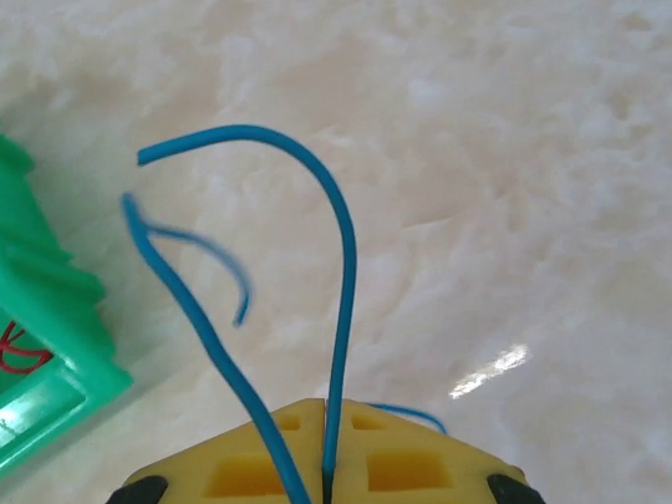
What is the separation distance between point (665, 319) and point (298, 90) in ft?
0.646

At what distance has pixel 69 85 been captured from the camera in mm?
272

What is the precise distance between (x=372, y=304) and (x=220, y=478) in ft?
0.498

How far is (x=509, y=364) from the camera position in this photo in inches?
8.07

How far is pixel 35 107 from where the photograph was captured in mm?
270

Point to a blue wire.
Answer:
(350,259)

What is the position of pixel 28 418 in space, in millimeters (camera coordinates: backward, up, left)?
(-182, -63, 117)

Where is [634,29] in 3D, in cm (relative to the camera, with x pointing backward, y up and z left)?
(-24.1, 11.0, -14.7)

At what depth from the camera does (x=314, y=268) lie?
0.740 ft

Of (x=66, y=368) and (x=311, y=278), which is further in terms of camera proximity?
(x=311, y=278)

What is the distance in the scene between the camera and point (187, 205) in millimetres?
242

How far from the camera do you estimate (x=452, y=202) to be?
8.94 inches

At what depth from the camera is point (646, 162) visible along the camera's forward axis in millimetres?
222

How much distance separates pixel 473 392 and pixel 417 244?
0.067 metres

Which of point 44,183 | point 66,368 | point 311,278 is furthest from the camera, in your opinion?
point 44,183

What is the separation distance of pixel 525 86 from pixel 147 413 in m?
0.234

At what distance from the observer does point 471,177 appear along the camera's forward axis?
0.229 m

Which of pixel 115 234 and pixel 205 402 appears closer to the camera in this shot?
pixel 205 402
